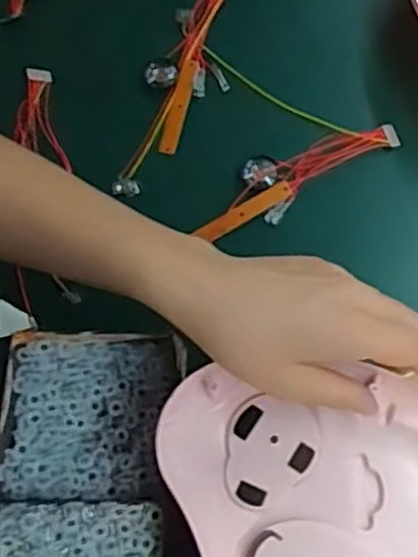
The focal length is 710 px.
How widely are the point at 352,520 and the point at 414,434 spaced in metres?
0.061

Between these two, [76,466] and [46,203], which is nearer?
[46,203]

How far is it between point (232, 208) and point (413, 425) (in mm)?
199

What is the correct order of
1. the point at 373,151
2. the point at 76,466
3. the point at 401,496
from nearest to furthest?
the point at 401,496 < the point at 76,466 < the point at 373,151

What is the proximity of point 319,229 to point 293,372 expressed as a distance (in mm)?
176

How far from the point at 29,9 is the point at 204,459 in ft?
1.285

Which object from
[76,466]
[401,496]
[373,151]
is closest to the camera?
[401,496]

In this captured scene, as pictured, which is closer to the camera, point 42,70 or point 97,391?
point 97,391

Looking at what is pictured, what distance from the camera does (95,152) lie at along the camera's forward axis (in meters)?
0.540

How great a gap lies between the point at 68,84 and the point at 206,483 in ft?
1.074

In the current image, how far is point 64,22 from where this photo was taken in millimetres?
586

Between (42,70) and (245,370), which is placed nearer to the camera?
(245,370)

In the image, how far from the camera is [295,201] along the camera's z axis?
520mm

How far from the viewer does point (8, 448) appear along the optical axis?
0.450 metres

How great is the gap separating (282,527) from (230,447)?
5.3 centimetres

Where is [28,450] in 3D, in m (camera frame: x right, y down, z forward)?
(-0.107, 0.102, 0.454)

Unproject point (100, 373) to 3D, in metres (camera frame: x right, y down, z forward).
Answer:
(-0.069, 0.061, 0.479)

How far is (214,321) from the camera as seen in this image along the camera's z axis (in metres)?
0.380

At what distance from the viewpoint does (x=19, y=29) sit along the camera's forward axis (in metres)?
0.582

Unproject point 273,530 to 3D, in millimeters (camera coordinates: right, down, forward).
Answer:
(37, 139, 406)

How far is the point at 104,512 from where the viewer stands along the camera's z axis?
16.99 inches

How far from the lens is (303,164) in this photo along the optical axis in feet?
1.706

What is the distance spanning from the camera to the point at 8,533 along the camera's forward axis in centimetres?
43.2
